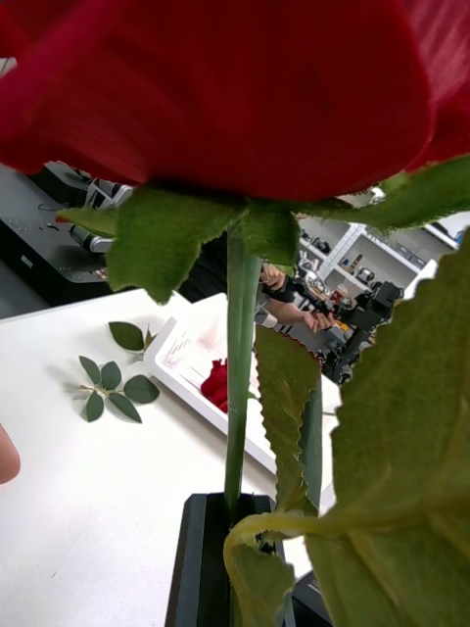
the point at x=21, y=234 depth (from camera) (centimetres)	212
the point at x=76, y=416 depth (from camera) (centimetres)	47
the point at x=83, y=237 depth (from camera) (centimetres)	229
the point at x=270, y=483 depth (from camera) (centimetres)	59
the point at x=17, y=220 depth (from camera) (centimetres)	225
